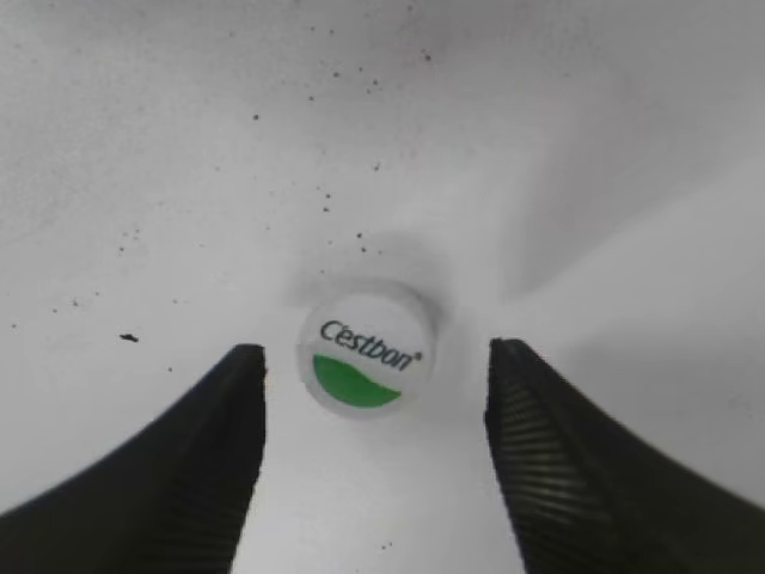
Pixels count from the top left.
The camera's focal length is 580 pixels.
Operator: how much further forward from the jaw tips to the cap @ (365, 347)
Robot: Something like 0.012 m.
